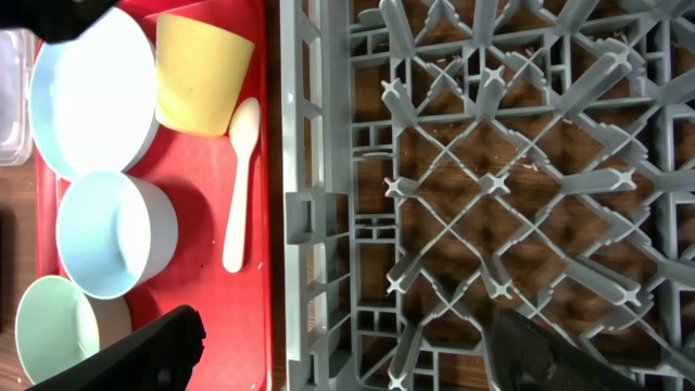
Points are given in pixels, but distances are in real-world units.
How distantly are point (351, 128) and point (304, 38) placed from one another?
0.267 ft

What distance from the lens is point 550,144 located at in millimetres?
244

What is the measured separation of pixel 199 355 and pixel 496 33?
0.265 metres

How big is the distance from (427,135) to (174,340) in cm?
21.3

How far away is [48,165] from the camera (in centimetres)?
40.4

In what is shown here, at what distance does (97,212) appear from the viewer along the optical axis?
35.3 centimetres

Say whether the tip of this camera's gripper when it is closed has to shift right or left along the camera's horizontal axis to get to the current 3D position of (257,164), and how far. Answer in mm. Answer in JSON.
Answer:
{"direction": "left", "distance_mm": 77}

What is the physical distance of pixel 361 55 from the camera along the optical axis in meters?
0.281

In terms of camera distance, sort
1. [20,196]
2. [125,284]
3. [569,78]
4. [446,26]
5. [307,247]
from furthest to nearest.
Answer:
[20,196] → [125,284] → [446,26] → [569,78] → [307,247]

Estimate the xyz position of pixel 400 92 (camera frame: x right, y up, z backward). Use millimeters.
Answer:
(32, 58, -201)

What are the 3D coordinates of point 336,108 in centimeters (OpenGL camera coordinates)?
(-0.6, 6.2, -25.3)

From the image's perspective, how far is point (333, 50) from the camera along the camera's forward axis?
25.4 cm

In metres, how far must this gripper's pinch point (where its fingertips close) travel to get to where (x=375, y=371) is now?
0.211

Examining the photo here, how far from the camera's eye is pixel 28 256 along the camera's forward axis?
42.4 centimetres

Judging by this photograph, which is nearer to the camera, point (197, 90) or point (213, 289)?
point (197, 90)

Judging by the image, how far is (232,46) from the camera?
0.271 metres

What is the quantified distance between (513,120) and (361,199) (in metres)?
0.126

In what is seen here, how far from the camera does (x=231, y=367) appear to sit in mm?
327

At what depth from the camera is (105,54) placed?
0.373 metres

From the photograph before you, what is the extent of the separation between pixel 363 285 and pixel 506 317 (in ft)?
0.663

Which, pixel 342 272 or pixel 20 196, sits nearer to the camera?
pixel 342 272

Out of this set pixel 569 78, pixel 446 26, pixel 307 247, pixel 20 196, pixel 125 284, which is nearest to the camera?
pixel 307 247

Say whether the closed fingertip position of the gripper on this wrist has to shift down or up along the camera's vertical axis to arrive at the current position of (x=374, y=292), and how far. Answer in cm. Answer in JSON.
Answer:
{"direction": "down", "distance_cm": 4.3}

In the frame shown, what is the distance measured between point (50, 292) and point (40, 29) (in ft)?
0.968

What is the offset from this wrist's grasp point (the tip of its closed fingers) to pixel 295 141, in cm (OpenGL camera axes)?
(-2.7, 6.5, -10.4)

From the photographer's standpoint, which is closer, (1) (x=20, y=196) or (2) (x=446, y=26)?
(2) (x=446, y=26)

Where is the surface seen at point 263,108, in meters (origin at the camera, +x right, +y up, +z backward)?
(-0.070, 0.075, -0.305)
